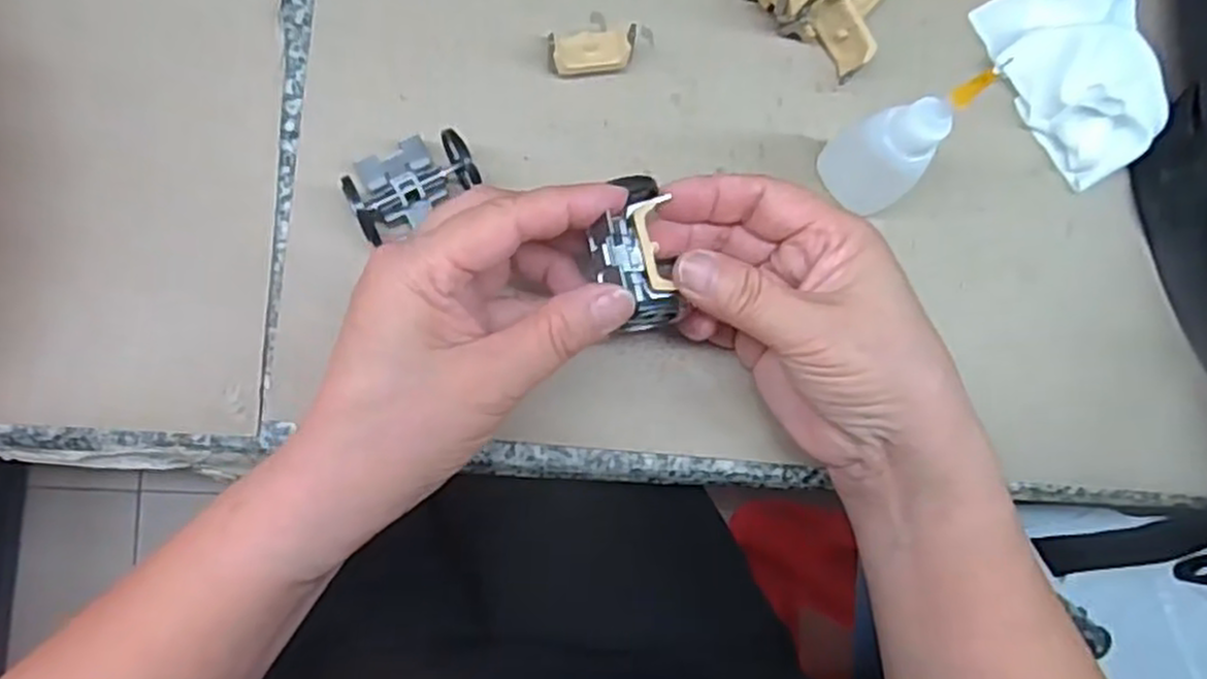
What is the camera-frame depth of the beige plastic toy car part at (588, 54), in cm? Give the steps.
Edges: (550, 57), (633, 46)
Actual size parallel to the image plane ≈ 3.4 cm
Apparent size = √((633 − 550)² + (57 − 46)²) = 84 px
Focal length ≈ 780 px
Distance from the camera = focal length × actual size / apparent size = 780 × 3.4 / 84 = 31.6 cm
